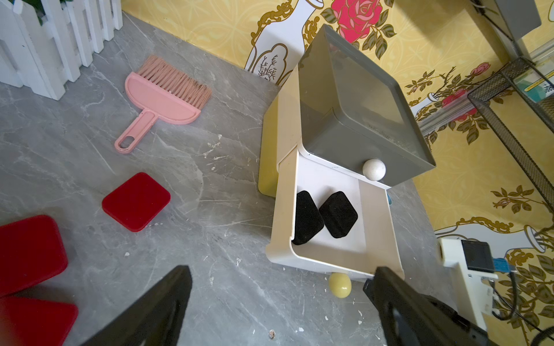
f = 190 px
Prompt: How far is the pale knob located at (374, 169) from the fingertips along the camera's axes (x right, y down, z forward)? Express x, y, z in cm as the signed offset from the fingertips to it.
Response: (13.0, -4.8, 16.8)

